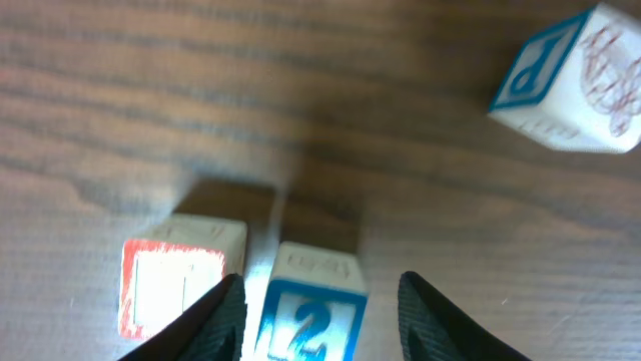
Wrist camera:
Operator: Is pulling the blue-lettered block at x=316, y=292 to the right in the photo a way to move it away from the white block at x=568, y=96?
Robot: No
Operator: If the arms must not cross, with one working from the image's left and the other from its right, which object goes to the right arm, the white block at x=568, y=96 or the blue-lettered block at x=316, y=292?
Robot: The white block
